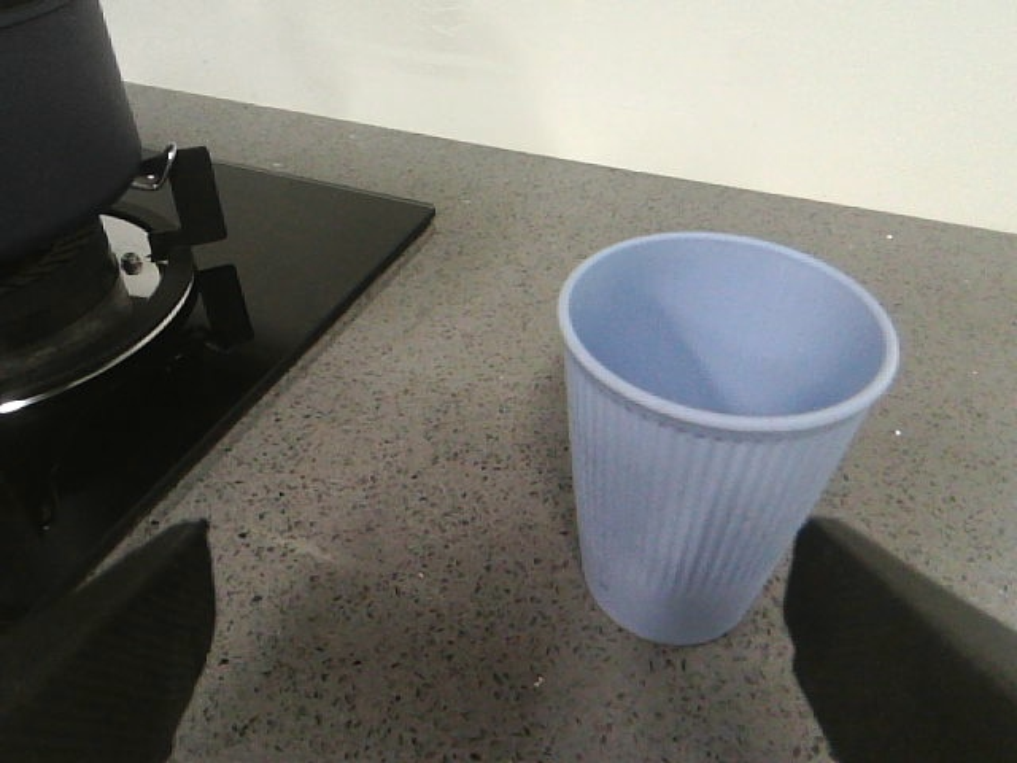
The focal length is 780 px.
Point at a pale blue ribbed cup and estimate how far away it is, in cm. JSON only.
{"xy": [728, 361], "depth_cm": 23.9}
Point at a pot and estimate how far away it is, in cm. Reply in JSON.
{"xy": [69, 134], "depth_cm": 29.1}
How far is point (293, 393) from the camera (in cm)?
33.4
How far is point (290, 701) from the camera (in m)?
0.228
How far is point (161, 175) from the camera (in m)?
0.361
